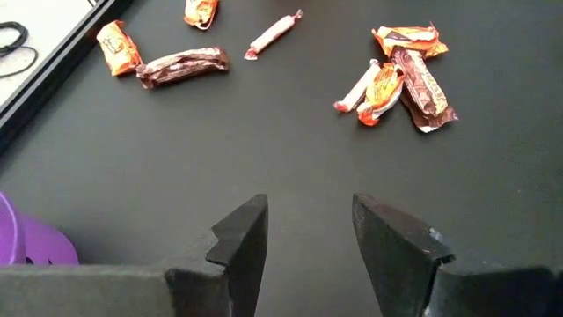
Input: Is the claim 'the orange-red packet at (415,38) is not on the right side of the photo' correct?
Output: no
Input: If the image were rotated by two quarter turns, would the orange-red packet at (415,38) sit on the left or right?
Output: left
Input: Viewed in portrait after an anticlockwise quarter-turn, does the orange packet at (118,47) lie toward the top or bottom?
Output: bottom
